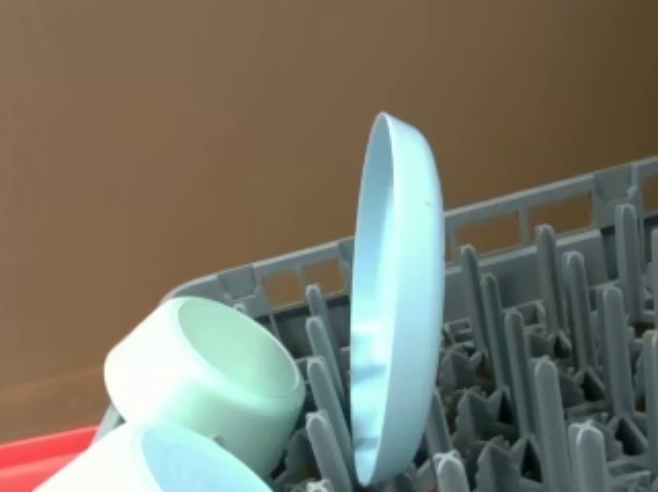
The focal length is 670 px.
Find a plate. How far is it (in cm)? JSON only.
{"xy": [392, 296], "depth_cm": 26.0}
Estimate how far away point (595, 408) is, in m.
0.38
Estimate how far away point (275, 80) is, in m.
0.55
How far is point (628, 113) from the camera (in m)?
0.55
